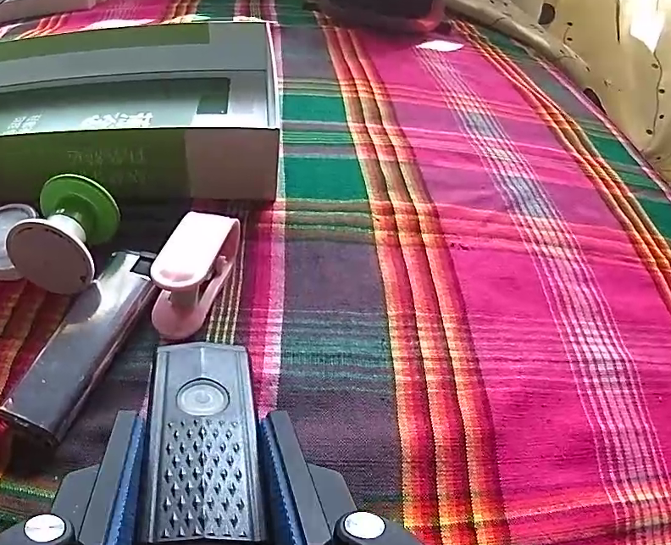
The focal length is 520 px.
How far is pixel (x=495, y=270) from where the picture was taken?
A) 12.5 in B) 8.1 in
B)
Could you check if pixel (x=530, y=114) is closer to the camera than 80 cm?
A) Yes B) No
A)
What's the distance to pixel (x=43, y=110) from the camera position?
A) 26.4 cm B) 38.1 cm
A)
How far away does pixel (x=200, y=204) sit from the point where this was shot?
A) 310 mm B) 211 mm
B)
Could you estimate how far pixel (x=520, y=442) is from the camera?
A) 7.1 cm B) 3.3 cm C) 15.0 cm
C)
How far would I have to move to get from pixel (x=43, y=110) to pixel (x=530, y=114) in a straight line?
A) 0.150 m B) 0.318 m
B)
